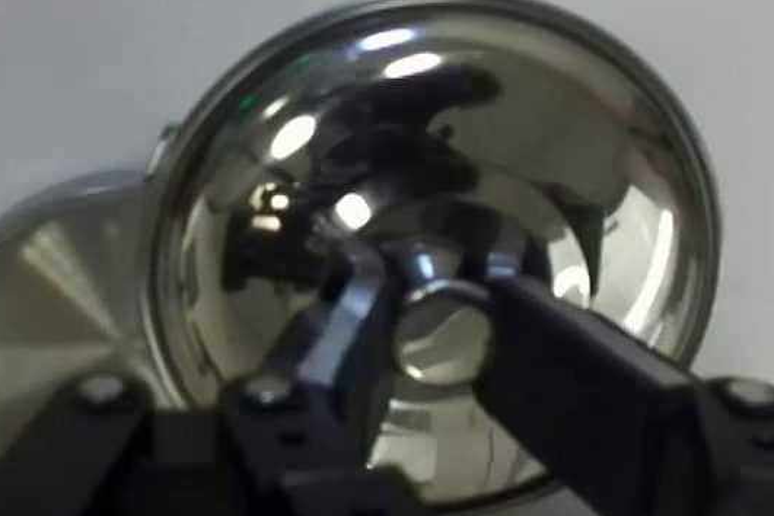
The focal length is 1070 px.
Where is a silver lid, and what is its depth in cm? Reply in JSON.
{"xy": [436, 105], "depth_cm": 17.5}
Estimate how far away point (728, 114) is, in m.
0.265
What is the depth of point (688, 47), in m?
0.259
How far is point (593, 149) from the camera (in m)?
0.176
